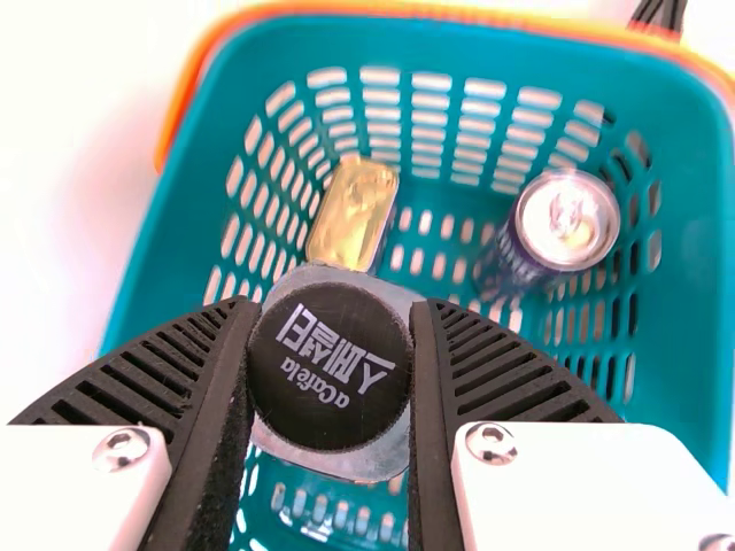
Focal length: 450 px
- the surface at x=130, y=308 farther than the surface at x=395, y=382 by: 9.6 cm
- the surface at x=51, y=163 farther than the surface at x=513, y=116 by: 9.7 cm
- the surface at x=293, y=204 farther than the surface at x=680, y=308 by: 14.3 cm
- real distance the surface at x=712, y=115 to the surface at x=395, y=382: 20.6 cm
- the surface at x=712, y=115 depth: 20.2 cm
